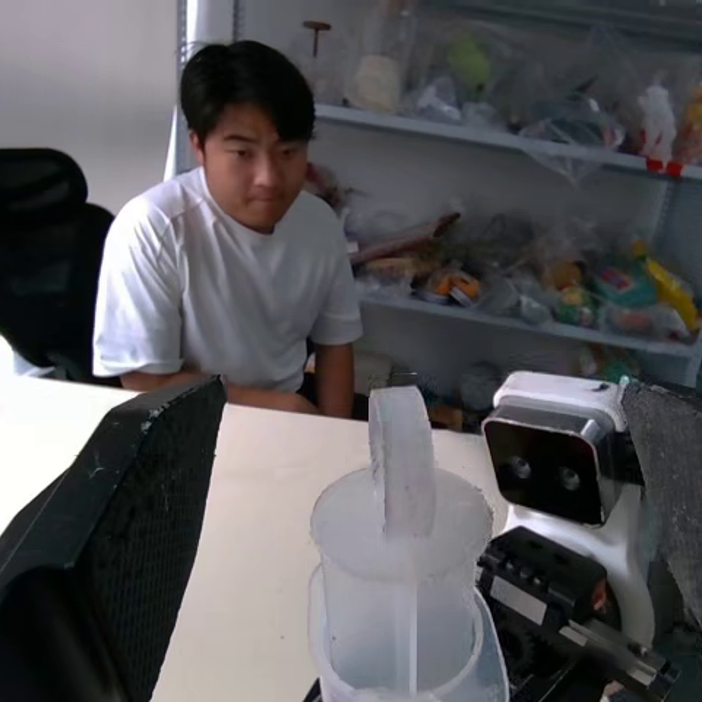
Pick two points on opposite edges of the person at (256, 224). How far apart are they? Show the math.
Actual size ≈ 36.5 cm
Edges: (123, 208), (342, 235)
Apparent size = √((342 − 123)² + (235 − 208)²) = 221 px
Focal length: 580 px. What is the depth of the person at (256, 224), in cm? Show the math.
Distance = focal length × actual size / apparent size = 580 × 36.5 / 221 = 95.8 cm
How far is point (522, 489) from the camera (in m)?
0.204
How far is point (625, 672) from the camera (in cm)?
16.3
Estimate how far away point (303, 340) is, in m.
1.073
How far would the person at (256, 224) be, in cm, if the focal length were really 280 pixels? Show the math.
Distance = focal length × actual size / apparent size = 280 × 36.5 / 221 = 46.2 cm
